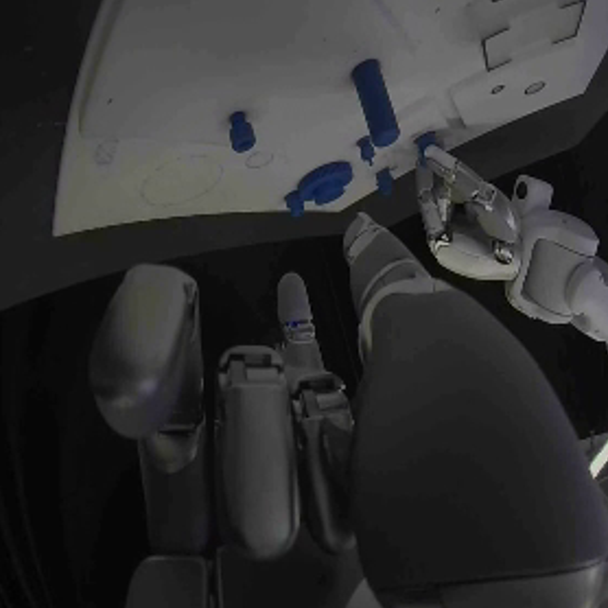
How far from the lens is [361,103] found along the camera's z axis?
0.474 feet

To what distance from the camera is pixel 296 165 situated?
10.60 inches

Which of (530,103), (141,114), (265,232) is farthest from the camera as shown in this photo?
(265,232)

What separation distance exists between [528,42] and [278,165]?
209 millimetres

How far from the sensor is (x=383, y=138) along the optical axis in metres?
0.144

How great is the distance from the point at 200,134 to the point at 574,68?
317 mm

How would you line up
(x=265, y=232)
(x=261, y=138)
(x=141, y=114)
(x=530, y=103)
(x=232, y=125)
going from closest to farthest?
(x=141, y=114)
(x=232, y=125)
(x=261, y=138)
(x=530, y=103)
(x=265, y=232)

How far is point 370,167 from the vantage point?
338 mm

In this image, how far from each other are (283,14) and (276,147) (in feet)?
0.426

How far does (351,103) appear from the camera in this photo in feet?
0.574

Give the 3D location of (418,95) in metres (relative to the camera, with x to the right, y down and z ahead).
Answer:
(0.087, -0.140, 0.207)

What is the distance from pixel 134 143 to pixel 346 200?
328 millimetres

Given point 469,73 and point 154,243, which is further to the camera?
point 154,243

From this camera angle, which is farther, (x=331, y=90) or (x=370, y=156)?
(x=370, y=156)

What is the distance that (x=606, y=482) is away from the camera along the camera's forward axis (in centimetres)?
150.8

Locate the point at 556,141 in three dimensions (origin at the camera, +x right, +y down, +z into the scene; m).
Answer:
(0.481, -0.280, 0.408)

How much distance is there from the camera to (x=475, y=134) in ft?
1.002

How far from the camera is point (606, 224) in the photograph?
761 mm

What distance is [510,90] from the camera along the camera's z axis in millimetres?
199

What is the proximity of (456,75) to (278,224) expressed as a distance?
0.297 meters

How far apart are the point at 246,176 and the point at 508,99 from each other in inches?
10.10

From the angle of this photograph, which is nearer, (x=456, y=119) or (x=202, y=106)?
(x=202, y=106)

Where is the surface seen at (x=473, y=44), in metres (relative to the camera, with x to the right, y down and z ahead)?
(0.106, -0.147, 0.151)
